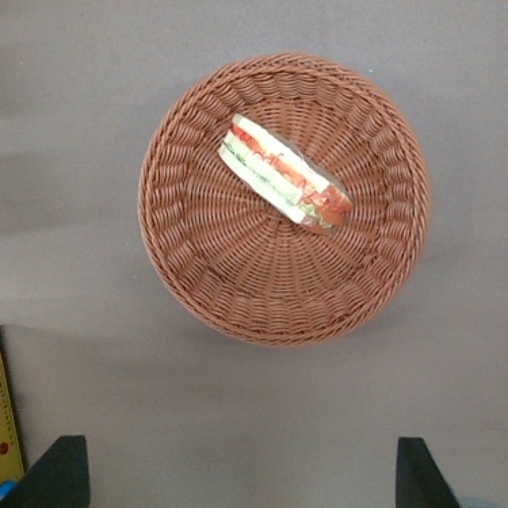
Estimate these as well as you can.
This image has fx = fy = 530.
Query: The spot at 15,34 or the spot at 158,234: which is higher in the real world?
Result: the spot at 158,234
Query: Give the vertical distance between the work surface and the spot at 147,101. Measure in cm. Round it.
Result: 0 centimeters
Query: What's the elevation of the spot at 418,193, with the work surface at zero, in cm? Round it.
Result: 6 centimeters
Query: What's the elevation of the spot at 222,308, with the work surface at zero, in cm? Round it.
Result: 4 centimeters
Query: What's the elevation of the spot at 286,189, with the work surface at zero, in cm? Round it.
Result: 12 centimeters
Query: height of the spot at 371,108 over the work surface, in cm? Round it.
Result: 5 centimeters
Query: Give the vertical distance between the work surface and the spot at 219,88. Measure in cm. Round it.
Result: 5 centimeters
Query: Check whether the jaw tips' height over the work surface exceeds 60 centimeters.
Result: no
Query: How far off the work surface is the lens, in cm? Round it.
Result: 58 centimeters
